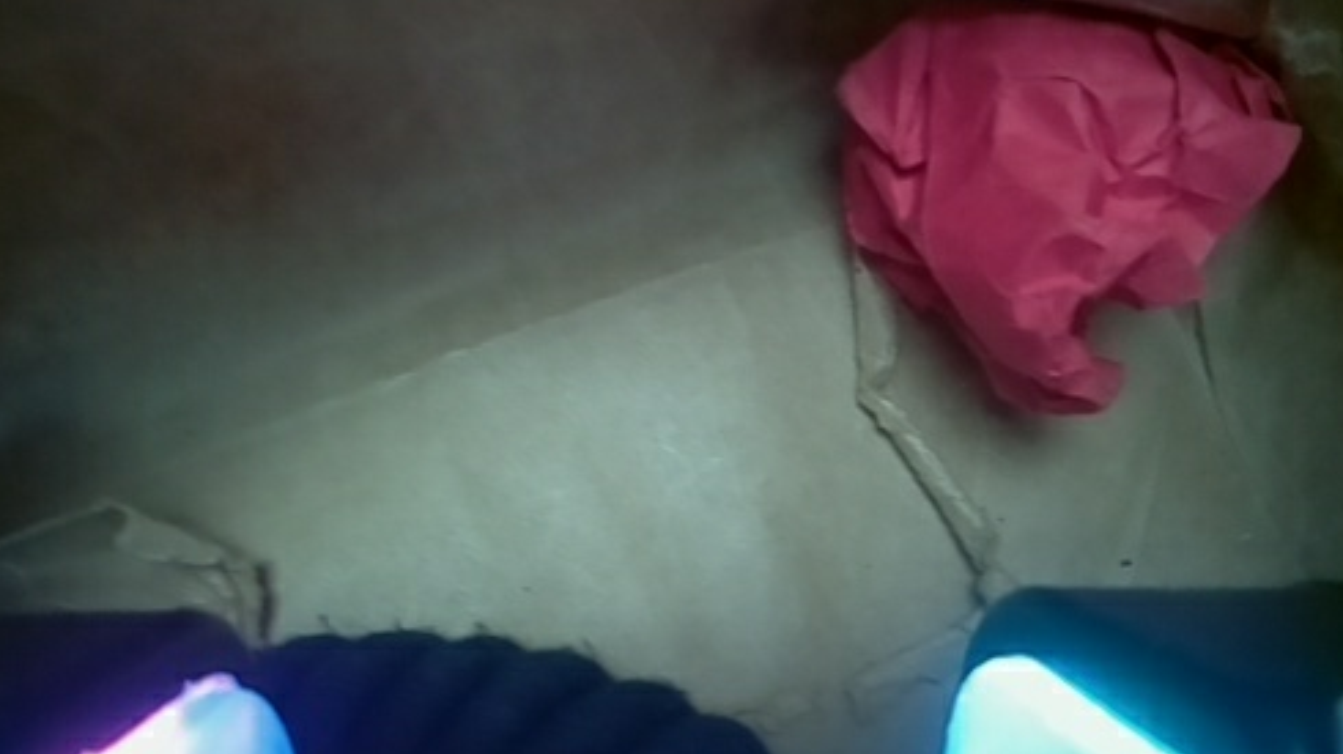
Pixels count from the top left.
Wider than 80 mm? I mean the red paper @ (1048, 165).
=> No.
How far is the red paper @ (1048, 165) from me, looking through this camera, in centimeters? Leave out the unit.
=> 9.8
